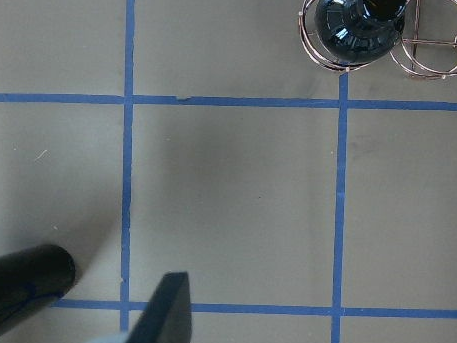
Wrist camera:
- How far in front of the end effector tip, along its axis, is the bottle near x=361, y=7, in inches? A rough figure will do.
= 5
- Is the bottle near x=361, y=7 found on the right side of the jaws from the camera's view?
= yes
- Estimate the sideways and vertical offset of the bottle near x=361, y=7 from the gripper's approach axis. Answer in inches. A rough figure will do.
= right 1 and up 4
